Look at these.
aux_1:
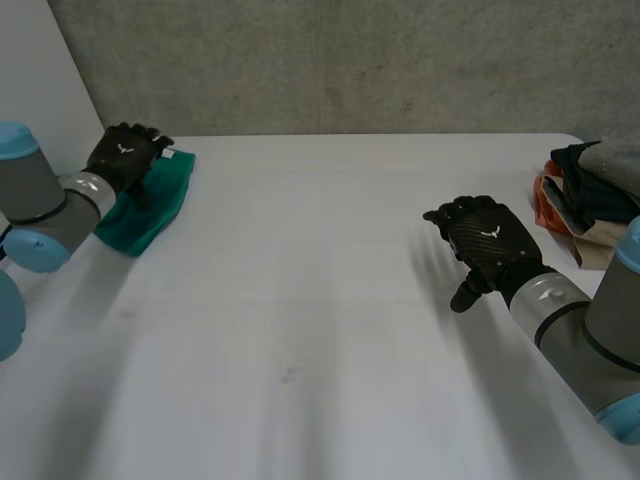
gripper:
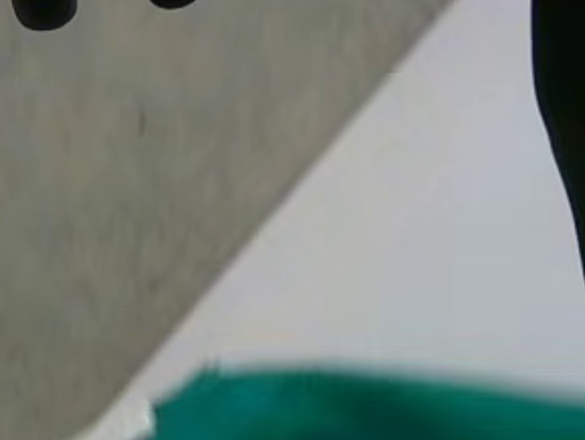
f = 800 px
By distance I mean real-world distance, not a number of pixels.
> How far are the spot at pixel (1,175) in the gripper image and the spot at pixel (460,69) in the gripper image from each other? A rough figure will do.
10 inches
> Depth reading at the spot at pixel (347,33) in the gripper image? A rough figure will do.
21 inches
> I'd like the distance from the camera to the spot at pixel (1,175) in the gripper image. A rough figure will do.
16 inches
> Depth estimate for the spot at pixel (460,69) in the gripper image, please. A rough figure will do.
19 inches
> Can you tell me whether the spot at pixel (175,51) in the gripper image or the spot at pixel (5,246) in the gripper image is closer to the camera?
the spot at pixel (5,246) in the gripper image
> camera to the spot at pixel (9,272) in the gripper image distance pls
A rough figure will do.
16 inches
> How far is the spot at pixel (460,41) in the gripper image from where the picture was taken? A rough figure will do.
20 inches
